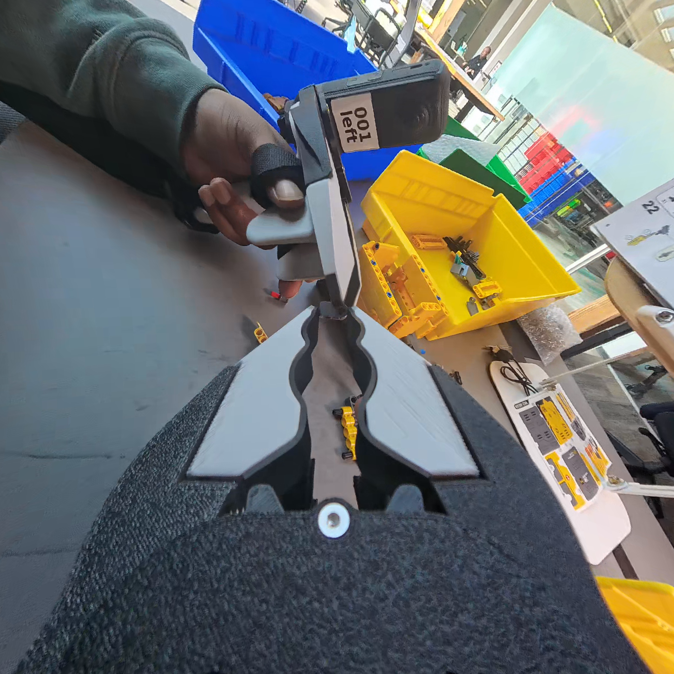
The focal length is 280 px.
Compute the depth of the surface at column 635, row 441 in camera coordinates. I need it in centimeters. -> around 226.6 centimeters
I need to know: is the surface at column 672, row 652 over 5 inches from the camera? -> yes
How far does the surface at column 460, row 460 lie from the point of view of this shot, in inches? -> around 2.6 inches
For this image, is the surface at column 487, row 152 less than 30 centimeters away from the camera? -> no
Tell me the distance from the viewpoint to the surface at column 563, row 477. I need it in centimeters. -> around 32.7 centimeters
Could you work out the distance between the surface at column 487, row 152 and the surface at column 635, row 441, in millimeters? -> around 2984 millimeters
